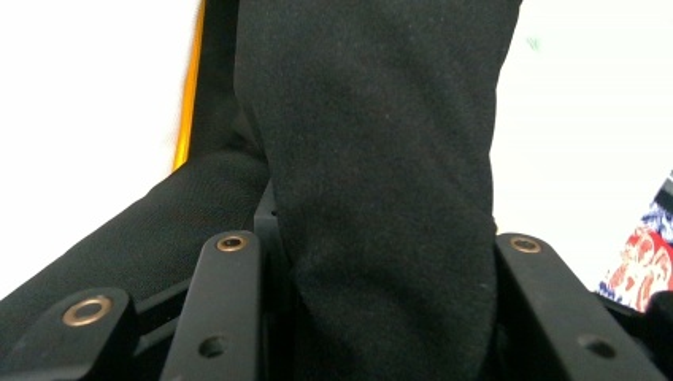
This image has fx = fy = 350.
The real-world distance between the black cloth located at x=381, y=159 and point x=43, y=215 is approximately 148 millimetres.
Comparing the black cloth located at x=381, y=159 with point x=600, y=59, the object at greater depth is point x=600, y=59.
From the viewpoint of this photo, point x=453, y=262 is 63 millimetres away.
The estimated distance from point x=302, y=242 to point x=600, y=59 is 227 millimetres.
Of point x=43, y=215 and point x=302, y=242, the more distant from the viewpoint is point x=43, y=215.
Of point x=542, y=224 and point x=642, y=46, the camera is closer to point x=542, y=224.
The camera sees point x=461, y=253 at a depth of 64 millimetres.
